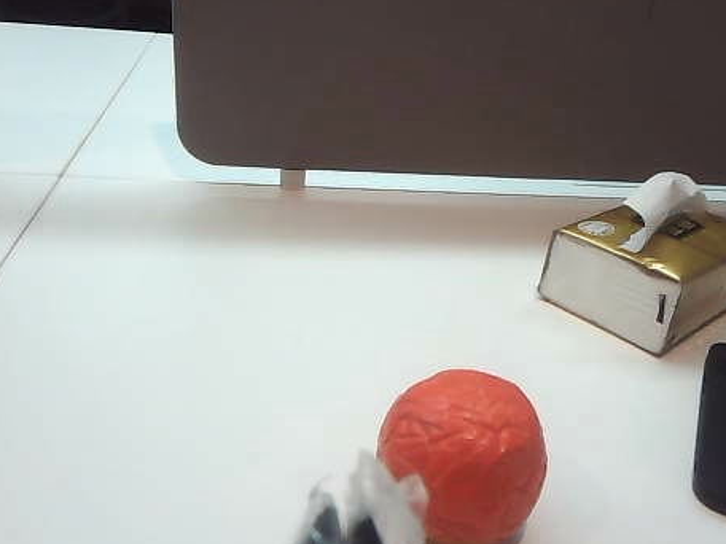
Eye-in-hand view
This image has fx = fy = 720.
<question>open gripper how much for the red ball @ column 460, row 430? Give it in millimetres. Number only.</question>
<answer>54</answer>
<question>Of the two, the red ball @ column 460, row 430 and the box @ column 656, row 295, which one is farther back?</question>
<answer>box</answer>
